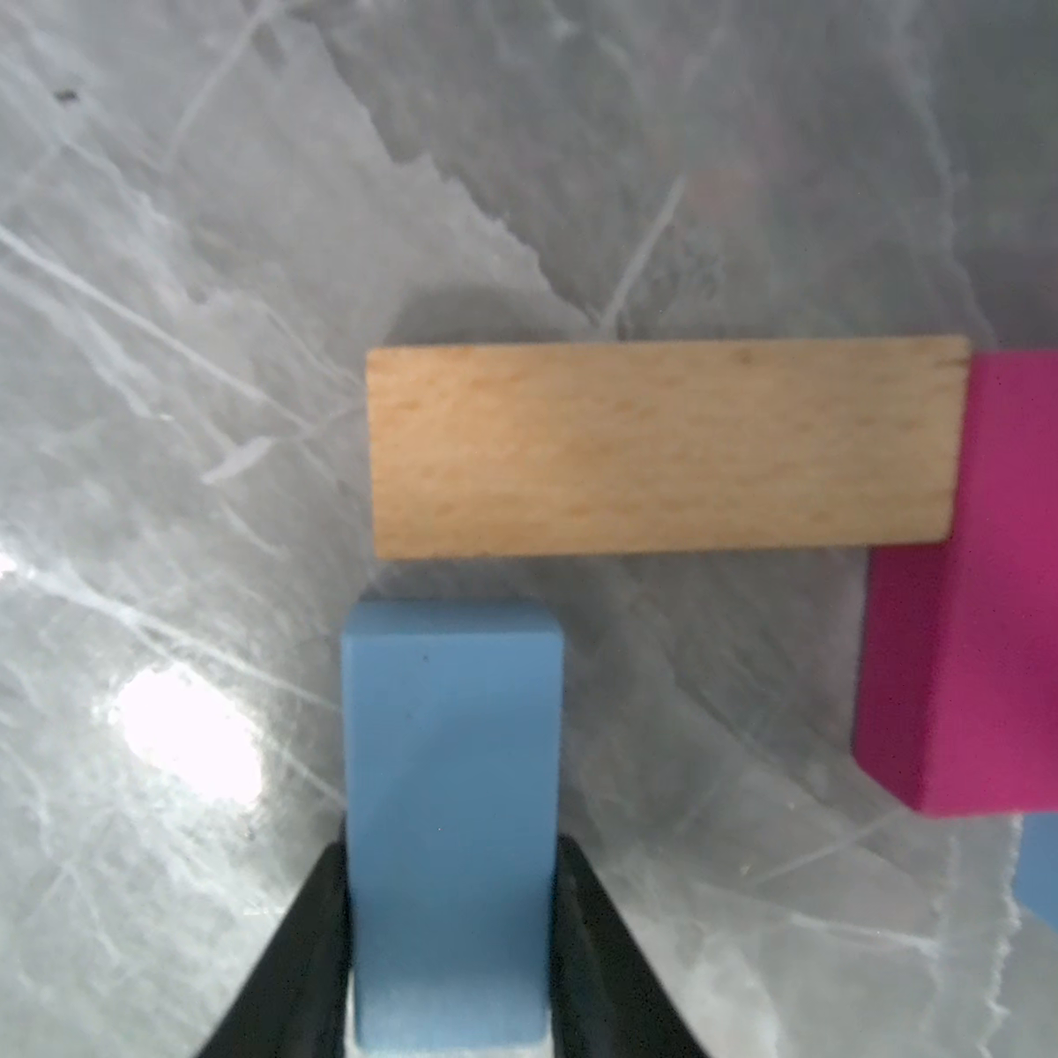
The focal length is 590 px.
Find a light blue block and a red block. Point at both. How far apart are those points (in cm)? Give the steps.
Light blue block: pixel (448, 670), depth: about 7.5 cm
Red block: pixel (1007, 614), depth: about 7.8 cm
Gap in the image plane: about 7.4 cm
Depth gap = 7.8 - 7.5 = 0.3 cm
Distance = sqrt(gap in the image plane^2 + depth gap^2) = sqrt(7.4^2 + 0.3^2) = 7.4 cm
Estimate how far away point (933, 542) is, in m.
0.079
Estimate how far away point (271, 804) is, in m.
0.094
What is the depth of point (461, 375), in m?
0.070
